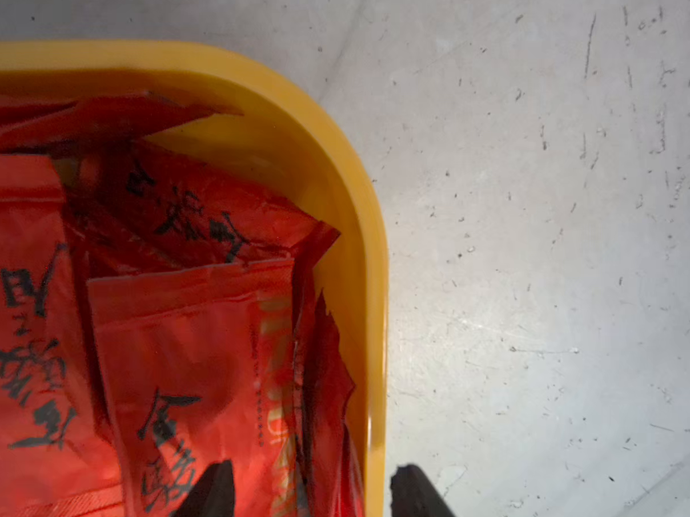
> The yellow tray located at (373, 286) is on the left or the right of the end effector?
Right, that's it.
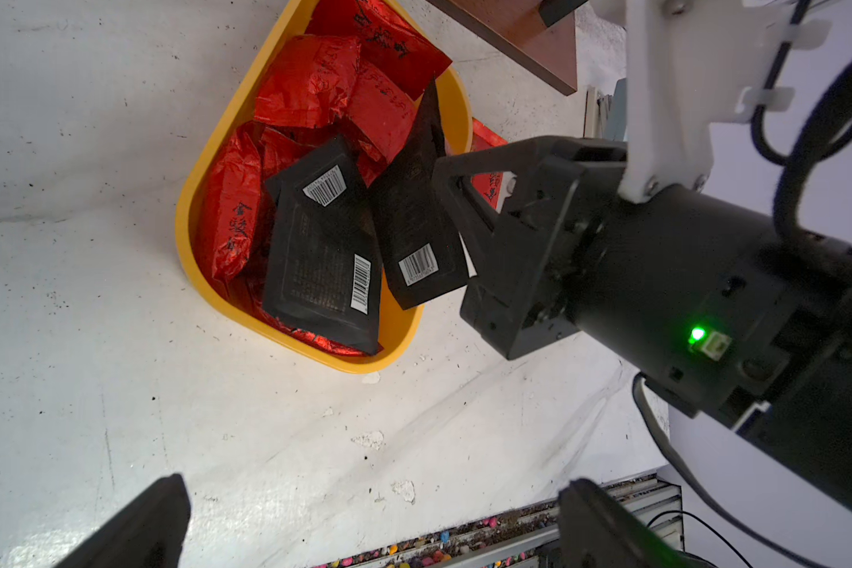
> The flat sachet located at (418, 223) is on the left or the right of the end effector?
Right, that's it.
